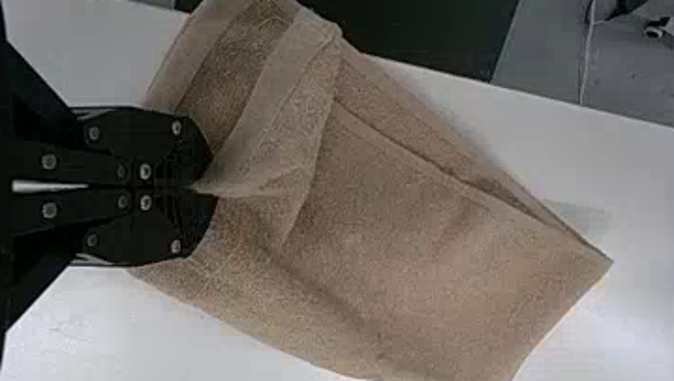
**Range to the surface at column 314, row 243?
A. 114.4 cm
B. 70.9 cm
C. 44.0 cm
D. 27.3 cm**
D

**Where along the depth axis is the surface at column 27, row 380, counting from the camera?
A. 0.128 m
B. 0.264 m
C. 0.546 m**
B

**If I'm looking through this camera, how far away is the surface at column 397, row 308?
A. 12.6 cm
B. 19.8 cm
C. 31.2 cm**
C

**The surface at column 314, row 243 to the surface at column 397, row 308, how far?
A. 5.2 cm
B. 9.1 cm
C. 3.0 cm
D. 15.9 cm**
B

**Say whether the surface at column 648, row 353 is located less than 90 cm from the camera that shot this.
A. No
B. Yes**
B

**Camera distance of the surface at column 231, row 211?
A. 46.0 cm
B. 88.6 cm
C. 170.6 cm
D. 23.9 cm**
D

